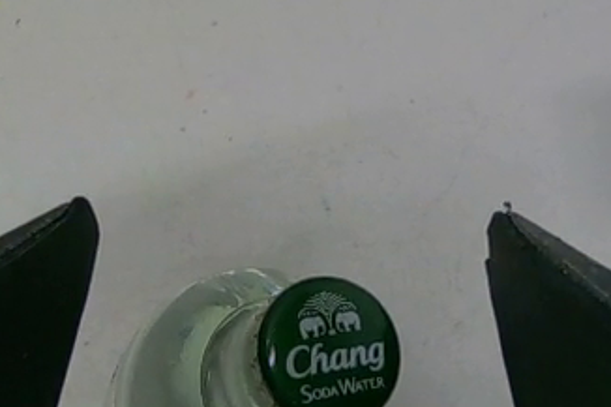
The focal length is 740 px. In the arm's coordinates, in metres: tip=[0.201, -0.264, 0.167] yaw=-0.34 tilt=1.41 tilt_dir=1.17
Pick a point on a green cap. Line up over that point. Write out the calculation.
Green cap: pixel (327, 334)
Where the gripper would land: (161, 373)
Gap right in the picture ~ 0.005 m
Gap up in the picture ~ -0.024 m, ignoring height (the point only appears above the landing spot because of the viewpoint)
Picture right, in the arm's axes = (cos(yaw), sin(yaw)) = (cos(-0.34), sin(-0.34)) = (0.943, -0.333)
Picture up, in the arm's axes = (-sin(yaw), cos(yaw)) = (0.333, 0.943)
Move = gap right * picture right + gap up * picture up = 0.005 * (0.943, -0.333) + (-0.024) * (0.333, 0.943) = (-0.003, -0.024) m
Goal = tip + move = (0.201, -0.264) + (-0.003, -0.024) = (0.198, -0.288) m
Distance to move = sqrt((-0.003)**2 + (-0.024)**2) = 0.024 m
Lined up to begin with (within 0.02 m)? 0.024 >= 0.02, so no
